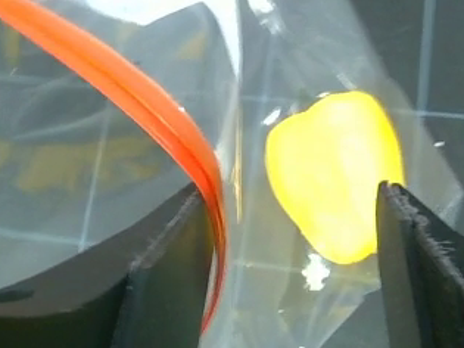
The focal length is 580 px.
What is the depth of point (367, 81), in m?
0.384
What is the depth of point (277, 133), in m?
0.325
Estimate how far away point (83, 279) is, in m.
0.081
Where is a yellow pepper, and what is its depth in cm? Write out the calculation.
Position in the image: (329, 152)
Endpoints: (286, 210), (399, 146)
Size in the image = √((399 − 286)² + (210 − 146)²) = 130 px
Actual size ≈ 7.1 cm
Distance from the camera = focal length × actual size ÷ size in the image = 580 × 7.1 ÷ 130 = 31.7 cm
